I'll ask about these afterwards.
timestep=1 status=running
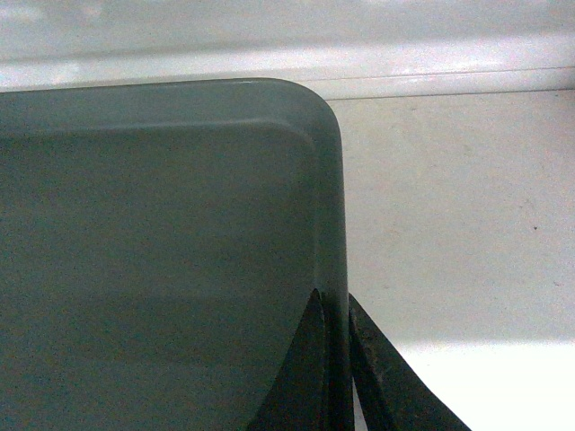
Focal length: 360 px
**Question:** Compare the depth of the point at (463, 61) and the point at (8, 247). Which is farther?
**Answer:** the point at (463, 61)

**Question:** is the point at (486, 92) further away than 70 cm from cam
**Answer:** no

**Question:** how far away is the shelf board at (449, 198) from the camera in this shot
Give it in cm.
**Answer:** 24.2 cm

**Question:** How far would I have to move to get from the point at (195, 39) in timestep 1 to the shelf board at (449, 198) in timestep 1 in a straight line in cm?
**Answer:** 21.6 cm

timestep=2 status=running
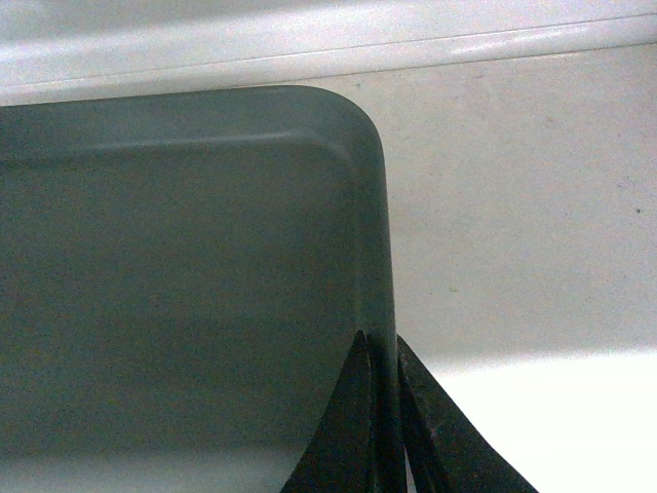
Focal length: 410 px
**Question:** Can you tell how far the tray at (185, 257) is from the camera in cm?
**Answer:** 13.0 cm

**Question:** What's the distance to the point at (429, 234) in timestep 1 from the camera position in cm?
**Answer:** 22.7 cm

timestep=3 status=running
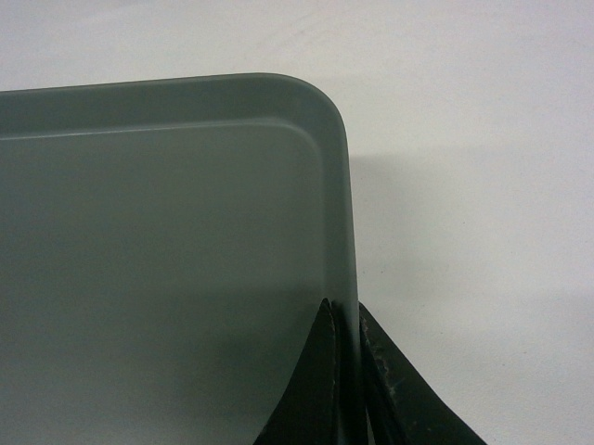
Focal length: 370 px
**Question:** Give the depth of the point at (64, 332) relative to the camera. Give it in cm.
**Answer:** 10.7 cm

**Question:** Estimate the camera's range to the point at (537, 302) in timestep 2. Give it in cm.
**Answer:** 18.4 cm

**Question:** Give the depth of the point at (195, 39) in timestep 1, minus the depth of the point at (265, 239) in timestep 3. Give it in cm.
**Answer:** 14.5 cm

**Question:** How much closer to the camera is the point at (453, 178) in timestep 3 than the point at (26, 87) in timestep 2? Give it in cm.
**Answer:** 10.4 cm

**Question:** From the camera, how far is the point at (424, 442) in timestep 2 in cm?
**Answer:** 6.8 cm

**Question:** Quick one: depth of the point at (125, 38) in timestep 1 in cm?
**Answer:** 26.5 cm

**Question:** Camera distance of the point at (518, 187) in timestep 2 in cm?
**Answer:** 22.0 cm

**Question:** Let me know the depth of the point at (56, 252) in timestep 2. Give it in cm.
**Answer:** 13.7 cm

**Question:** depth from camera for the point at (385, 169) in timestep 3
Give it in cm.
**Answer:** 19.2 cm

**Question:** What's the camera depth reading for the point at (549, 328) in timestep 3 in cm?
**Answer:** 14.3 cm

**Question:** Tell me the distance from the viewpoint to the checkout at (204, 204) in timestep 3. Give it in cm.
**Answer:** 12.9 cm

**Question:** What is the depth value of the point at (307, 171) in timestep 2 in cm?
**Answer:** 15.0 cm

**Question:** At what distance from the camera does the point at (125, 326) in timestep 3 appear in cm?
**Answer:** 10.7 cm

